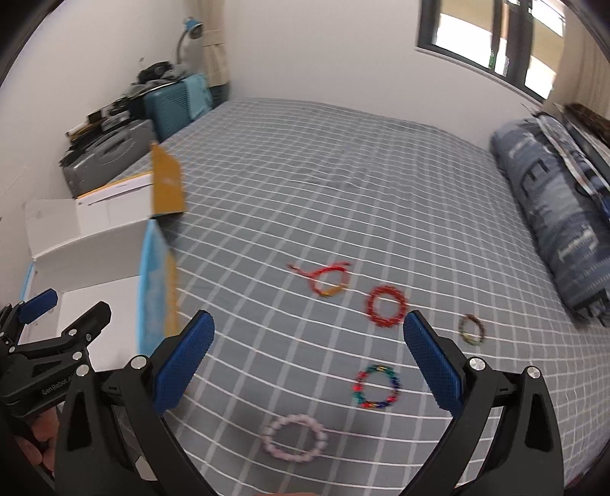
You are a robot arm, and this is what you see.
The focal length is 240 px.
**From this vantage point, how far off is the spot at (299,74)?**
0.912 m

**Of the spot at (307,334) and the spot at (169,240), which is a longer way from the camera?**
the spot at (169,240)

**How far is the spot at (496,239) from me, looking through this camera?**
0.502 m

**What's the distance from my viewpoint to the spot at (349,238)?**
0.466 m

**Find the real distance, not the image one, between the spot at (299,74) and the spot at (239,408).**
1.247 m

